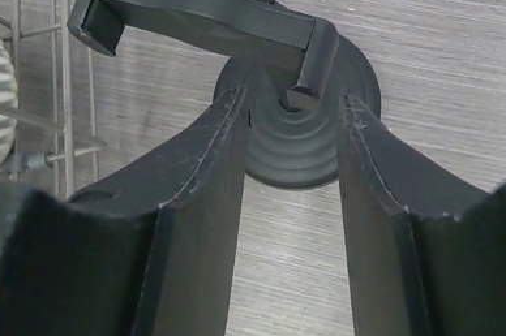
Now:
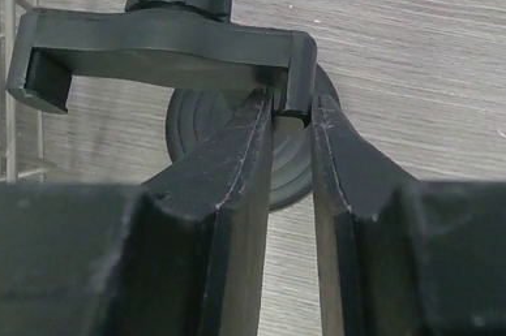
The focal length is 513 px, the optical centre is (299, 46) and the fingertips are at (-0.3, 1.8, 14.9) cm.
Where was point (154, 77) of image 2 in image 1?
[192, 38]
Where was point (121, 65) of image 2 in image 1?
[165, 23]
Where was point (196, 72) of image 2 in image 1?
[227, 40]
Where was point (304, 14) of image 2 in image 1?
[338, 3]
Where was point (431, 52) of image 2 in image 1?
[462, 38]
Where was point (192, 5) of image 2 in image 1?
out of view
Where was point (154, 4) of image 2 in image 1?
out of view
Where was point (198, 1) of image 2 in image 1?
out of view
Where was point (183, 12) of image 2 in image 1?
out of view
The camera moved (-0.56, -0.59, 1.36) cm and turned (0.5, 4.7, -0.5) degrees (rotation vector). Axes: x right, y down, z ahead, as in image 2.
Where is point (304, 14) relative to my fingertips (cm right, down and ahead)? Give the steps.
Match in image 1: (338, 3)
Lens distortion: small
Without the rotation = (338, 3) rotated by (-0.5, -4.7, 0.5) degrees = (296, 8)
Disparity in x = 296 - 304 = -8 px, too small to triangulate
Depth: about 36.0 cm
Right of the camera = (x - centre x) * depth / focal length = (304 - 299) * 36.0 / 513 = 0.4 cm
Down from the camera = (y - centre y) * depth / focal length = (14 - 46) * 36.0 / 513 = -2.2 cm
From the fingertips = (right, down, depth) - fingertips = (0.4, -2.2, 36.0) - (-0.3, 1.8, 14.9) = (0.7, -4.0, 21.1) cm
Between the fingers? no
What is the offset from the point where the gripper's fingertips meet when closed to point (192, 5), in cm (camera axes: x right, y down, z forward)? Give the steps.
Match in image 1: out of view, so can't triangulate
Depth: about 13.3 cm
Right of the camera = (x - centre x) * depth / focal length = (192 - 299) * 13.3 / 513 = -2.8 cm
Down from the camera = (y - centre y) * depth / focal length = (5 - 46) * 13.3 / 513 = -1.1 cm
From the fingertips = (right, down, depth) - fingertips = (-2.8, -1.1, 13.3) - (-0.3, 1.8, 14.9) = (-2.5, -2.9, -1.6) cm
Between the fingers? no
